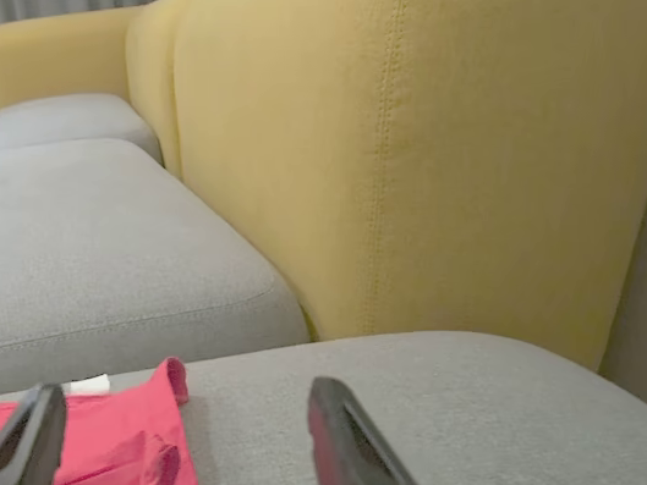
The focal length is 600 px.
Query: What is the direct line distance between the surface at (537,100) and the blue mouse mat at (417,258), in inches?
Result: No blue mouse mat in this image
